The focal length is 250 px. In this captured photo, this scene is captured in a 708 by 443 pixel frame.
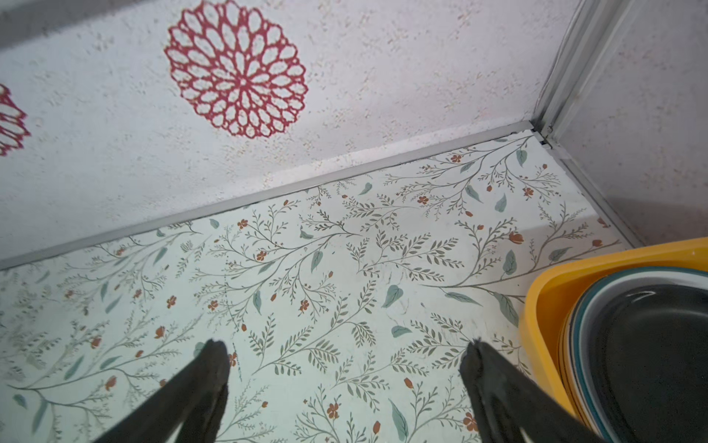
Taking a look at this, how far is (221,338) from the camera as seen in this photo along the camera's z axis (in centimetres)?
32.9

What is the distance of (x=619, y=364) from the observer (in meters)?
0.192

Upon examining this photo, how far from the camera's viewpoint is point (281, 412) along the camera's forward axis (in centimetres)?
27.3

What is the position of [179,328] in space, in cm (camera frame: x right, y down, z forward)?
(-24.2, 14.9, 34.7)

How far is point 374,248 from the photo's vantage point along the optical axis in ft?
1.149

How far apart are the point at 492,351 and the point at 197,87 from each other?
40.8 centimetres

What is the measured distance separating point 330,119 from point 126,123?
0.291 meters

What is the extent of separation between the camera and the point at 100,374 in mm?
336

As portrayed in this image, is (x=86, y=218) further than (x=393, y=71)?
Yes

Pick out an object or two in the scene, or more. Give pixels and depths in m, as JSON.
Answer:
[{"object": "bin", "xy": [544, 299], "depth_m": 0.229}]

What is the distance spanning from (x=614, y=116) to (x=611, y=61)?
67 mm

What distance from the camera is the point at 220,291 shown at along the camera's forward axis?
0.364 meters

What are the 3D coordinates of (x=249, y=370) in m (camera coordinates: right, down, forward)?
(-0.125, 0.177, 0.301)

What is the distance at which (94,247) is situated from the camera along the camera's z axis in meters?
0.464

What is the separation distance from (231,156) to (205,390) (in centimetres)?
40.4

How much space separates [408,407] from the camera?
254mm

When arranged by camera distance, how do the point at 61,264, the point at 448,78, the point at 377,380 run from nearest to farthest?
the point at 377,380
the point at 448,78
the point at 61,264

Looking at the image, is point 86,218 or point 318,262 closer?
point 318,262
